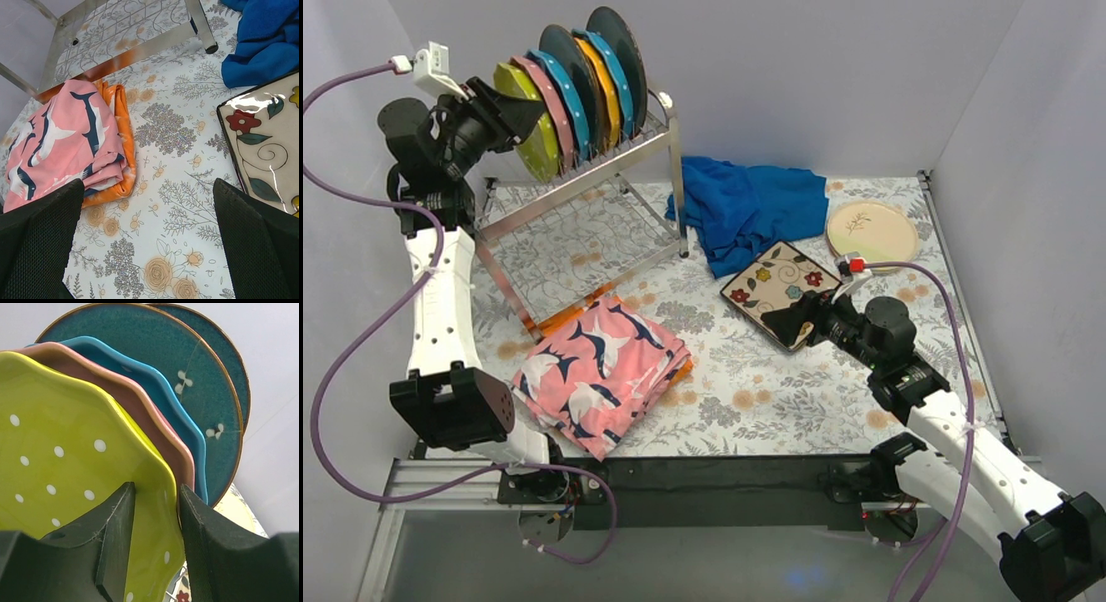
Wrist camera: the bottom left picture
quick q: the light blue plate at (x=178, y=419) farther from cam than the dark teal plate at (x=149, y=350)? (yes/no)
no
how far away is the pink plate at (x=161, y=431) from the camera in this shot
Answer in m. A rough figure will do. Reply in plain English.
From the lens, the pink plate at (x=161, y=431) is about 0.14 m away.
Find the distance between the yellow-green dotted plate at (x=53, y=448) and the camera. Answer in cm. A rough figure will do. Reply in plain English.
The yellow-green dotted plate at (x=53, y=448) appears at a camera distance of 16 cm.
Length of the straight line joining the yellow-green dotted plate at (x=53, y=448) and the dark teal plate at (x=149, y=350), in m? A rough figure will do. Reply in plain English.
The straight-line distance between the yellow-green dotted plate at (x=53, y=448) and the dark teal plate at (x=149, y=350) is 0.11 m.
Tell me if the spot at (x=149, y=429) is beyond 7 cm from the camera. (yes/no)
yes
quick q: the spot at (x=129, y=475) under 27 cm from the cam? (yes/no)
yes
